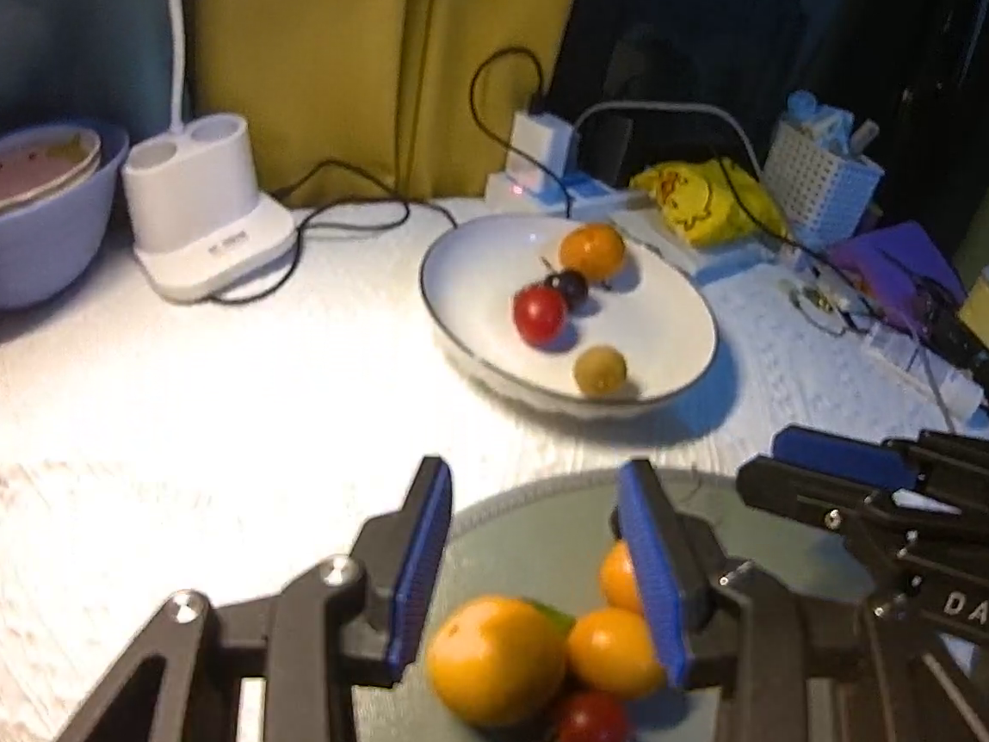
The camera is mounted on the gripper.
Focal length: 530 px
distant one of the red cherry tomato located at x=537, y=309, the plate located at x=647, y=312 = The plate.
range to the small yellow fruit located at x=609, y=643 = 15.0 centimetres.
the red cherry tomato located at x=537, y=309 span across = 3.1 centimetres.
